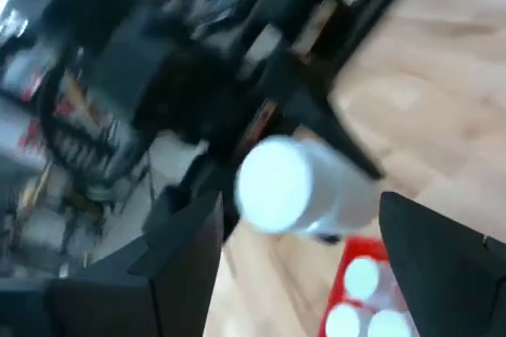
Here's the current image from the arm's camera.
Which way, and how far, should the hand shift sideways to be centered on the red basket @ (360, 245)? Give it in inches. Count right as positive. 3
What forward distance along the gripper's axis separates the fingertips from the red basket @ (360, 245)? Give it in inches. 7
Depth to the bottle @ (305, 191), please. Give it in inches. 5
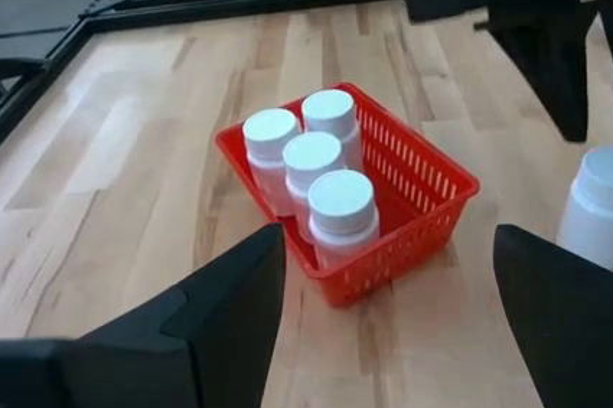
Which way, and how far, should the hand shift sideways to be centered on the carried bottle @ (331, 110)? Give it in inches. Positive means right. -1
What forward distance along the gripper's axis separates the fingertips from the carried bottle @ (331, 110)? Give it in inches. 8
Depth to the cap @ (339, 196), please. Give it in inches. 10
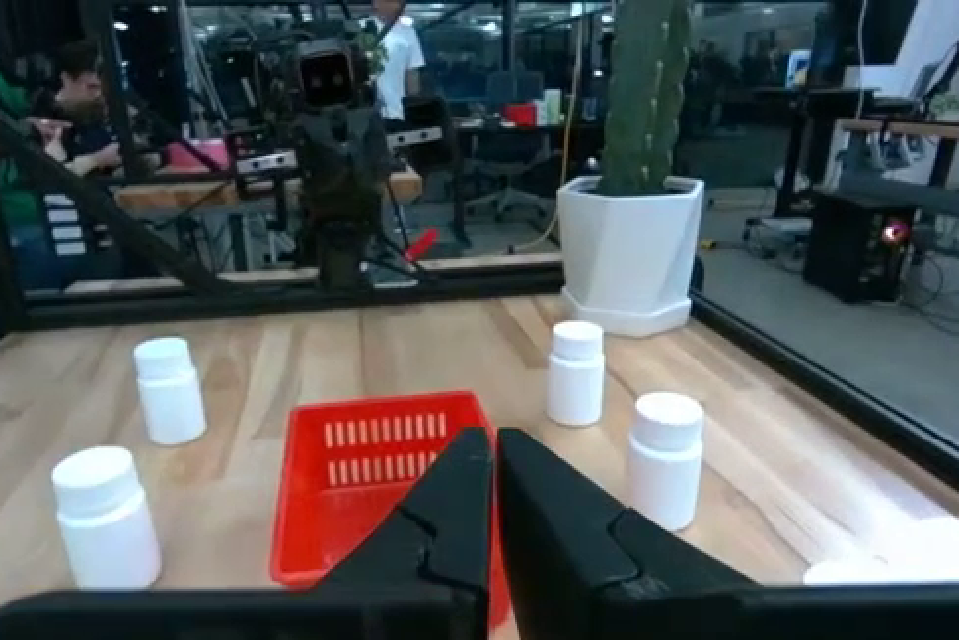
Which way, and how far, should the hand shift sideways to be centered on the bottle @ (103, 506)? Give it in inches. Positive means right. -7
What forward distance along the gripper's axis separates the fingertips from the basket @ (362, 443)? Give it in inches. 10
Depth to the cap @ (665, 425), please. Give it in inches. 13
